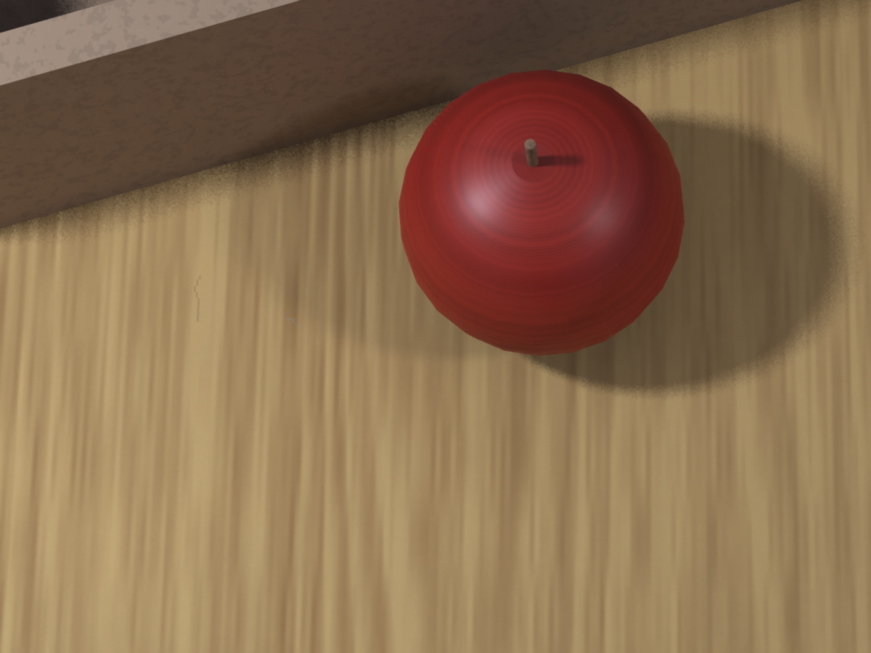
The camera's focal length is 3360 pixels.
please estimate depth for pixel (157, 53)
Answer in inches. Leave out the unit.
30.0

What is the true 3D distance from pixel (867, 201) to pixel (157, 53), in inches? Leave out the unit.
6.9

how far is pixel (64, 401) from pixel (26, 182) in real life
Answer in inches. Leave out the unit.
2.1

